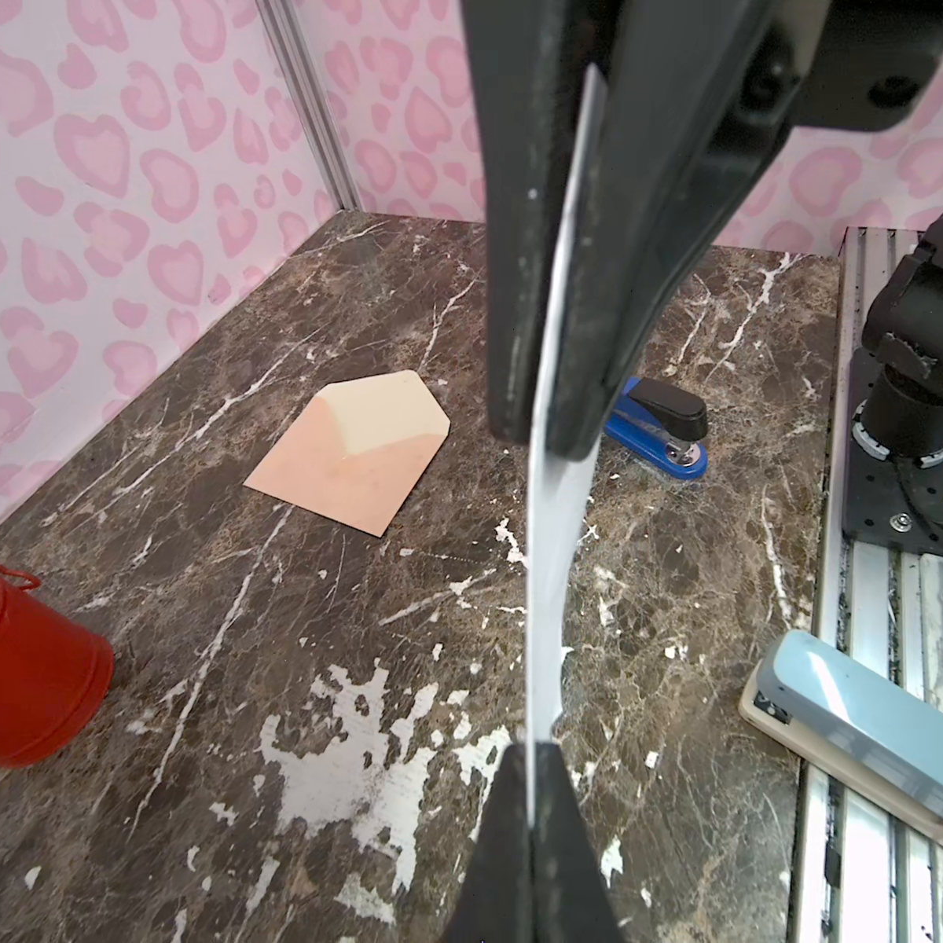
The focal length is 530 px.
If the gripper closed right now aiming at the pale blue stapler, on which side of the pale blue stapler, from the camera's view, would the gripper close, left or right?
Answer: Left.
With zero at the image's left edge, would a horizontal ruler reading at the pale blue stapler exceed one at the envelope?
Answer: Yes.
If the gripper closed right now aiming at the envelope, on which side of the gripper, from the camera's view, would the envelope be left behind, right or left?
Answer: Left.
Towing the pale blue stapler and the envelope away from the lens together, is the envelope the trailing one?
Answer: No.
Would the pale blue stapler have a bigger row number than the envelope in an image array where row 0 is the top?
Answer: Yes.
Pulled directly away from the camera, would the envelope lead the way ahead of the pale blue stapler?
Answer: Yes.
